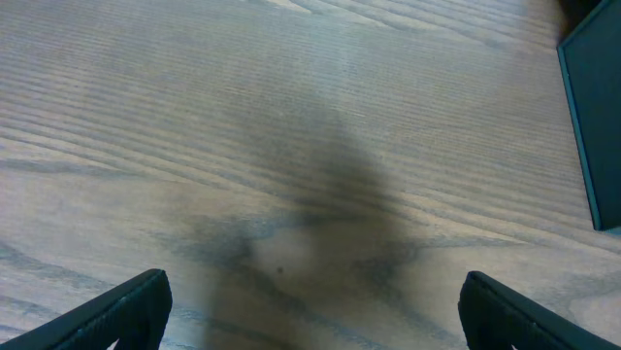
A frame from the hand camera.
<question>Depth of the spot at pixel [592, 126] from the viewer? In centimeters, please. No need to be exact. Just the number.</question>
<answer>23</answer>
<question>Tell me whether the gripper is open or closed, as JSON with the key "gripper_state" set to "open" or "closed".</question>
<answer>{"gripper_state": "open"}</answer>
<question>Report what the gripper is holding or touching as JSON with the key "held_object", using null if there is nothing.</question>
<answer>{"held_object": null}</answer>
<question>Judging from the image, how far is the spot at pixel [592, 126] from the surface at [277, 115]? In centimeters, please. No need to be exact. Just the number.</question>
<answer>24</answer>
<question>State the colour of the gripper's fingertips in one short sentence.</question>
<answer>The gripper's fingertips are black.</answer>
